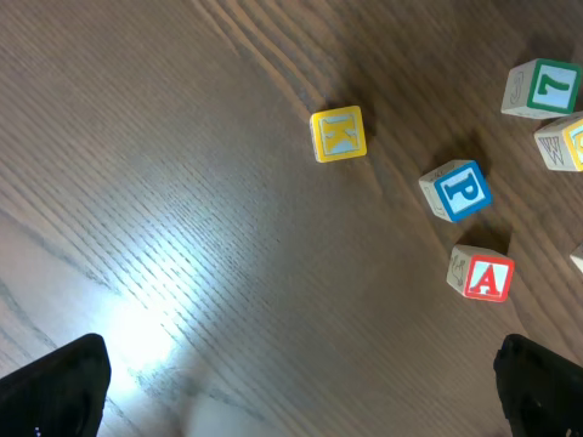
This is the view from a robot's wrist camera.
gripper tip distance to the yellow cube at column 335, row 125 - 17 cm
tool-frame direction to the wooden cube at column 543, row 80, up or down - up
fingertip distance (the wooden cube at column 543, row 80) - 24 cm
